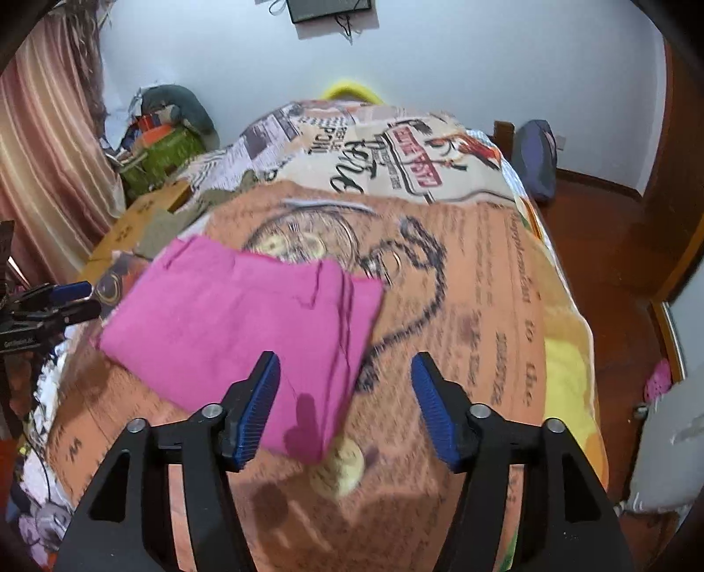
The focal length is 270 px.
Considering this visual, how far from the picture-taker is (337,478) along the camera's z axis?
0.14 metres

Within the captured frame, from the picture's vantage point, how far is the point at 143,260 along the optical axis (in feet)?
1.40

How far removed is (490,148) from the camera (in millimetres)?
467

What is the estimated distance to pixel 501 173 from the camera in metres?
0.39

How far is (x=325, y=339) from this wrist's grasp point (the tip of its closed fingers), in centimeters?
6.2

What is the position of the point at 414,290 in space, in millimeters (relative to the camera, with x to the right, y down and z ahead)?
(68, -2, 257)

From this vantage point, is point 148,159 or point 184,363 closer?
point 184,363

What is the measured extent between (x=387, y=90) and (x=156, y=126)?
138.4cm

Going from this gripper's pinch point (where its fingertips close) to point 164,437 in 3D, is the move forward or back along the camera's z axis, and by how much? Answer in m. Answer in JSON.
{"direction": "back", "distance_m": 0.068}

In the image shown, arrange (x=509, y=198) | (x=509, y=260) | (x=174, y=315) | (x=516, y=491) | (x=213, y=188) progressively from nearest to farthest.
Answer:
(x=516, y=491) → (x=174, y=315) → (x=509, y=260) → (x=509, y=198) → (x=213, y=188)

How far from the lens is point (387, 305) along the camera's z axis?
24.8cm

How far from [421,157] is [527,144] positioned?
3.660 feet

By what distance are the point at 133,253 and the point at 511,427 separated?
0.63 m

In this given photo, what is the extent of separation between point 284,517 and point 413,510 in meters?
0.08

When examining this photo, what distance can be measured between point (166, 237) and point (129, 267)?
0.10m

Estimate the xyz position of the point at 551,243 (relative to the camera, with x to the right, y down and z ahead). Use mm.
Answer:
(417, -99, 422)

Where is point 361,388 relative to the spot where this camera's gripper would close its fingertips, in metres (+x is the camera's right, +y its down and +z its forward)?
(0.011, 0.033, 0.059)

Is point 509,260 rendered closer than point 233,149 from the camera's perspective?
Yes

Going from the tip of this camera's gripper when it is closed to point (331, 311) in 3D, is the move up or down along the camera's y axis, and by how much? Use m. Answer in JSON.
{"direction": "up", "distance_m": 0.022}

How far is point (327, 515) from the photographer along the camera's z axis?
0.377ft

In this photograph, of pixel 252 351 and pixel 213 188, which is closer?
pixel 252 351

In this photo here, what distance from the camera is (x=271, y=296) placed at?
219 mm

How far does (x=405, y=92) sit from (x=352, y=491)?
1.56 m

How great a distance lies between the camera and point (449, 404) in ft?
0.26

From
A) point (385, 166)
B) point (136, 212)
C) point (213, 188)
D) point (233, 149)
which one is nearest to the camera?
point (385, 166)

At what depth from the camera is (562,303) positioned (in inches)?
9.55

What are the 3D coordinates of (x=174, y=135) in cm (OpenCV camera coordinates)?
(-104.6, -97.0, 123.1)
